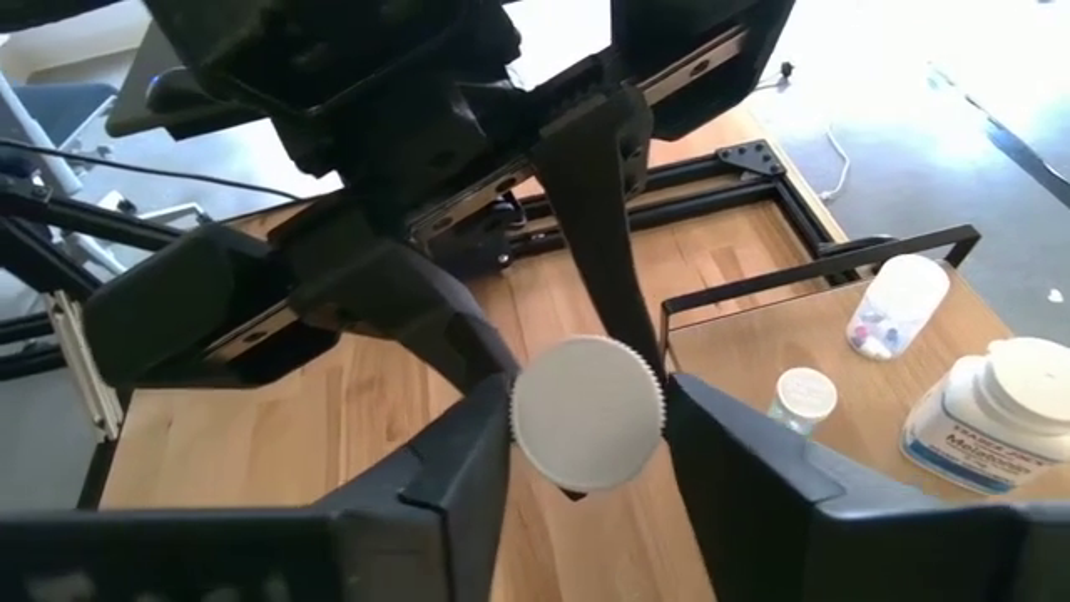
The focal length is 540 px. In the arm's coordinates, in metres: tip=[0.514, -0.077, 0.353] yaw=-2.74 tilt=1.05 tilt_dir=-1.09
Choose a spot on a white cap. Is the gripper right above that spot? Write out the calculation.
White cap: pixel (585, 415)
Where the gripper would land: (597, 392)
Offset right in the image ≈ -0.003 m
Offset up in the image ≈ -0.009 m
Image right, in the arm's axes = (cos(yaw), sin(yaw)) = (cos(-2.74), sin(-2.74)) = (-0.920, -0.391)
Image up, in the arm's axes = (-sin(yaw), cos(yaw)) = (0.391, -0.920)
Move = offset right × image right + offset up × image up = -0.003 × (-0.920, -0.391) + (-0.009) × (0.391, -0.920) = (-0.001, 0.009) m
New position = tip + move = (0.514, -0.077) + (-0.001, 0.009) = (0.513, -0.068) m
Length of the move = √((-0.001)² + 0.009²) = 0.009 m
Lined up (within 0.02 m)? 0.009 < 0.02, so yes
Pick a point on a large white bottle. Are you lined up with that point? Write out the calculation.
Large white bottle: pixel (1005, 410)
Where the gripper would land: (597, 392)
Offset right in the image ≈ 0.164 m
Offset up in the image ≈ 0.051 m (measured parallel to the ground, though from here the point appears below the landing spot)
Image right, in the arm's axes = (cos(yaw), sin(yaw)) = (cos(-2.74), sin(-2.74)) = (-0.920, -0.391)
Image up, in the arm's axes = (-sin(yaw), cos(yaw)) = (0.391, -0.920)
Move = offset right × image right + offset up × image up = 0.164 × (-0.920, -0.391) + 0.051 × (0.391, -0.920) = (-0.131, -0.111) m
New position = tip + move = (0.514, -0.077) + (-0.131, -0.111) = (0.383, -0.188) m
Length of the move = √((-0.131)² + (-0.111)²) = 0.172 m
Lined up (within 0.02 m)? 0.172 ≥ 0.02, so no
